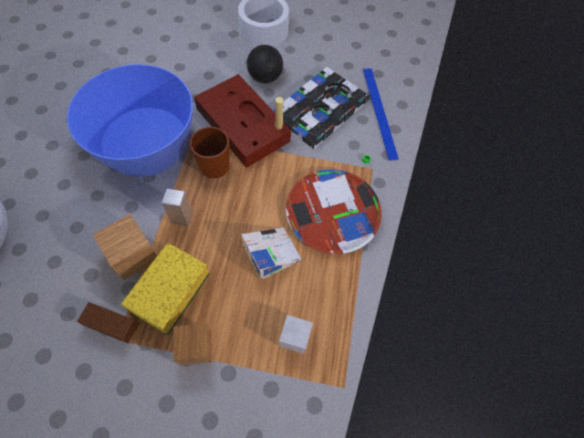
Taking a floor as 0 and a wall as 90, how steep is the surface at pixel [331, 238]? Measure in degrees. 0°.
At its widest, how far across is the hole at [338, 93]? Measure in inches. 2 inches.
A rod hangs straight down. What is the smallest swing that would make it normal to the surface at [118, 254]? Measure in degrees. 0°.
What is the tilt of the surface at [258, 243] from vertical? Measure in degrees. 59°.
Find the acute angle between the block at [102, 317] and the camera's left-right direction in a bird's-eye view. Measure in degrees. 20°.
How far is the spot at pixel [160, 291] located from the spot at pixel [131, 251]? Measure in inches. 3 inches.
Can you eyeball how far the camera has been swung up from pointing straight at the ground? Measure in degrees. 27°.
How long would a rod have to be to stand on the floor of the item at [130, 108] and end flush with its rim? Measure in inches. 3 inches.
